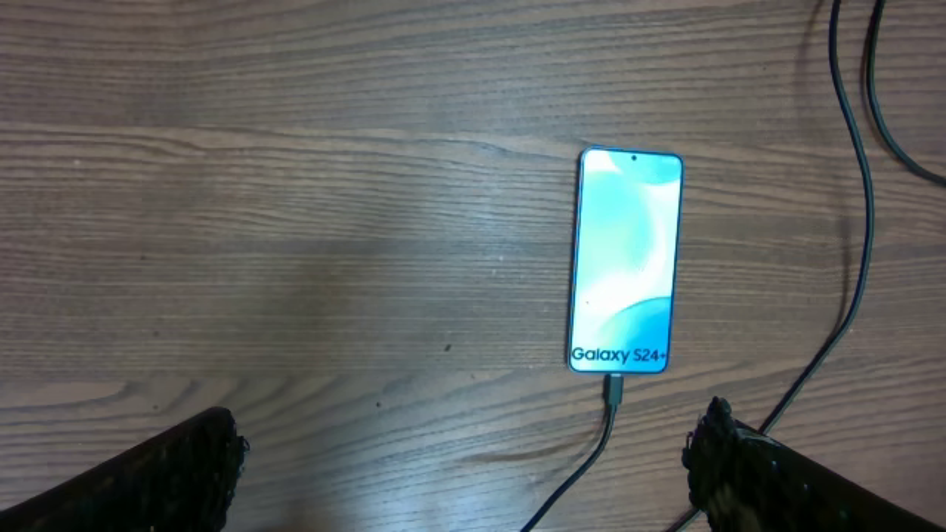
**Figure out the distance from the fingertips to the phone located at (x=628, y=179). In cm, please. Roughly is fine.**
28

